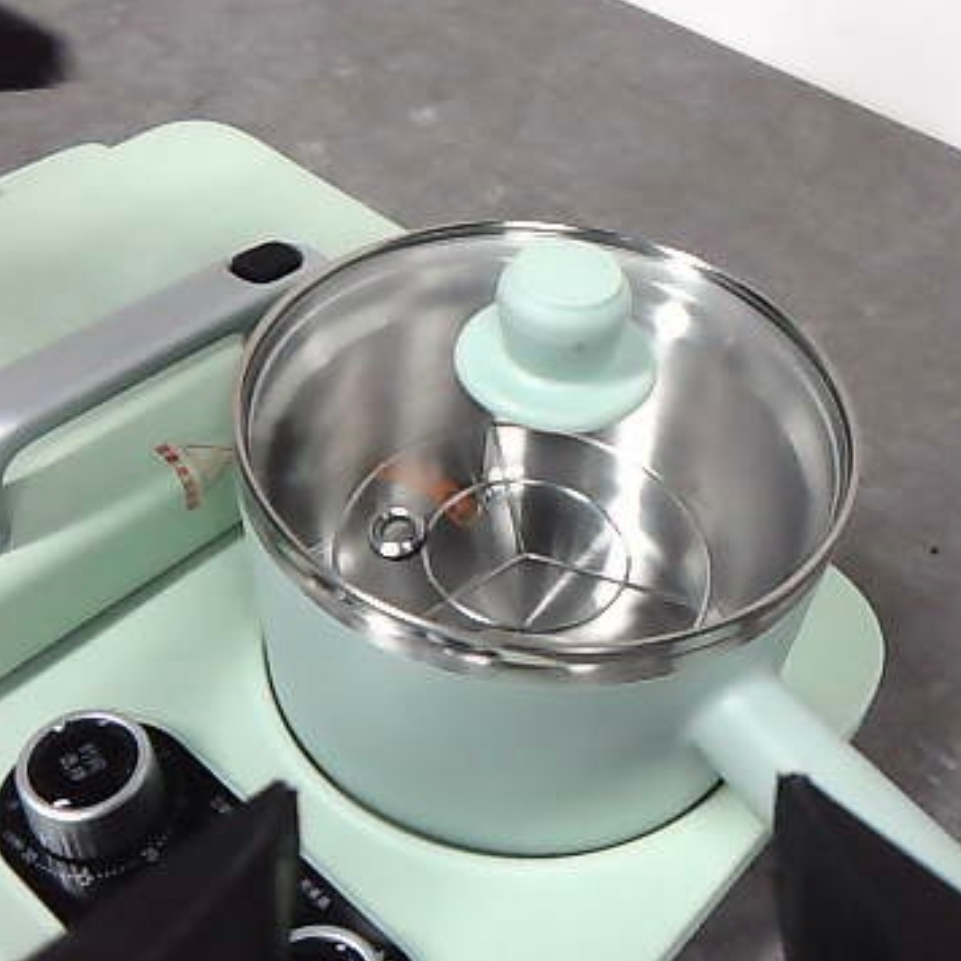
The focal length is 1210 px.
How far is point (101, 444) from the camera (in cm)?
35.0
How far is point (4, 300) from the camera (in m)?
0.403
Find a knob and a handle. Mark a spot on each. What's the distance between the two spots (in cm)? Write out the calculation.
Knob: at (90, 786), depth ≈ 30.2 cm
Handle: at (60, 381), depth ≈ 32.4 cm
Gap in the image plane ≈ 10.4 cm
Depth gap = 32.4 - 30.2 = 2.2 cm
Straight-line distance = √(gap in the image plane² + depth gap²) = √(10.4² + 2.2²) = 10.6 cm
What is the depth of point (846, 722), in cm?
36.5
